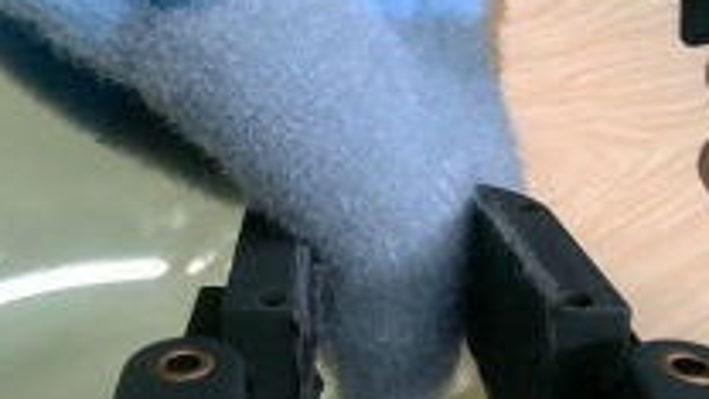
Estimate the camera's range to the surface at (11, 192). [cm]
23.8 cm
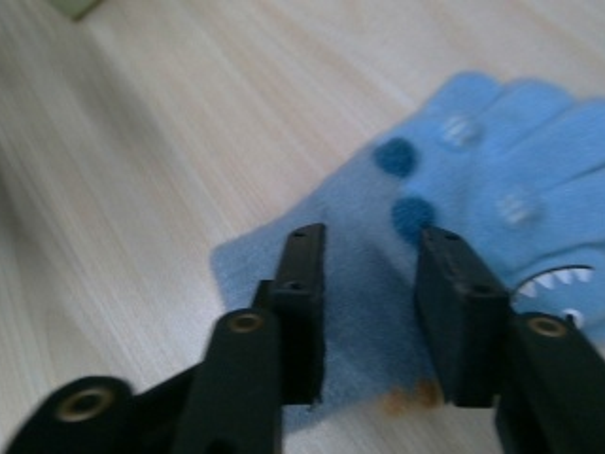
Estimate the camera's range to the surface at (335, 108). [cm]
16.3 cm
